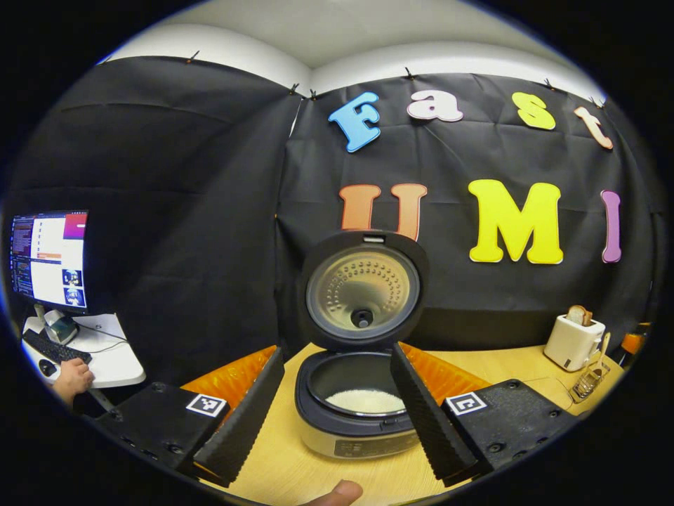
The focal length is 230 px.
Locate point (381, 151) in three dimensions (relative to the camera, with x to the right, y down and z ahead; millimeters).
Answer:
(165, -433, 746)

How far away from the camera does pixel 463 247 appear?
60.0cm

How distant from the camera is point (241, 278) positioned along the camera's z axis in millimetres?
792

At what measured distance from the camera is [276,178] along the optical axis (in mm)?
875

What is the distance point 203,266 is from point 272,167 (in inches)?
21.04

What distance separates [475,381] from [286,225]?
83.2cm

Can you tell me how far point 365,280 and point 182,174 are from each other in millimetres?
754

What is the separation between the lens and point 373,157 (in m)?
0.76

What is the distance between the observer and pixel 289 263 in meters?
0.86

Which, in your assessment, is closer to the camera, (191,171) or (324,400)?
(324,400)

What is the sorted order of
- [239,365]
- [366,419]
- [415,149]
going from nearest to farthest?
[239,365]
[366,419]
[415,149]

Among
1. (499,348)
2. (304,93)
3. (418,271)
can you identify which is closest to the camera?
(418,271)

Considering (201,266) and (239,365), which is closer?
(239,365)

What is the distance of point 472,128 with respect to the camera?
0.56 meters

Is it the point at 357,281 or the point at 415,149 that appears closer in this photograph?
the point at 357,281

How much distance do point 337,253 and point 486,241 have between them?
0.51 metres

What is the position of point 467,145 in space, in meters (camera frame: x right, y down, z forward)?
(0.437, -0.411, 0.573)

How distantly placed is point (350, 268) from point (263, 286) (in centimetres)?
59.4

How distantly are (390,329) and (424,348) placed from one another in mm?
408

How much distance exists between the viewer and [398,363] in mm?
122

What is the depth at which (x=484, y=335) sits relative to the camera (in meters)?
0.56

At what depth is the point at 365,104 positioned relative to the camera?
75.5 centimetres

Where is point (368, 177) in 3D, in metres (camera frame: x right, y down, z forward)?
(0.115, -0.311, 0.760)
